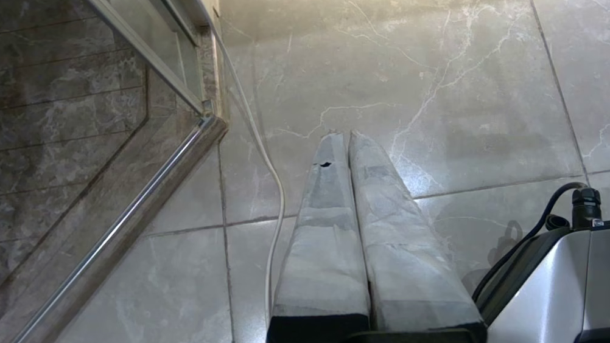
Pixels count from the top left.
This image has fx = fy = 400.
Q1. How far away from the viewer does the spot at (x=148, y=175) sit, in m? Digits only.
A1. 0.606

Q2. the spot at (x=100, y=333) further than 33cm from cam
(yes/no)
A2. yes

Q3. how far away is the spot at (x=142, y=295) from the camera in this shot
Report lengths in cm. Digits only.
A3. 59.1

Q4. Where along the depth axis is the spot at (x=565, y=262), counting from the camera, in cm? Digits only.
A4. 35.7

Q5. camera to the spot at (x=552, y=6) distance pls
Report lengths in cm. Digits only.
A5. 67.5

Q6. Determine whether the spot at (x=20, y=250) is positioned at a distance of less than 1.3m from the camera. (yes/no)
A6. yes

